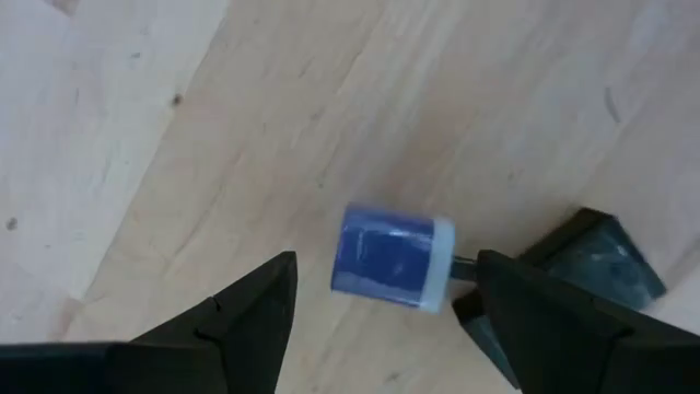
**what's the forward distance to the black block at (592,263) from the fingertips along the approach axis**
0.6 cm.

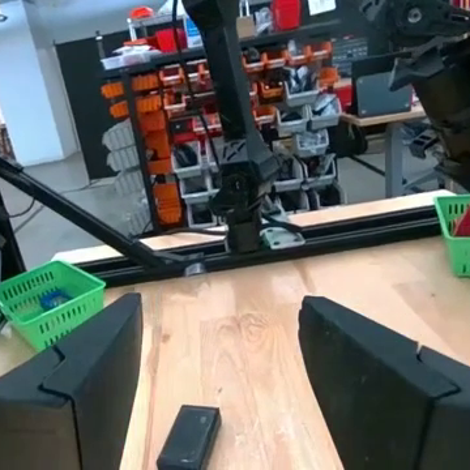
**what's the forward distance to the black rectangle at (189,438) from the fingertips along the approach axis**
15.9 cm.

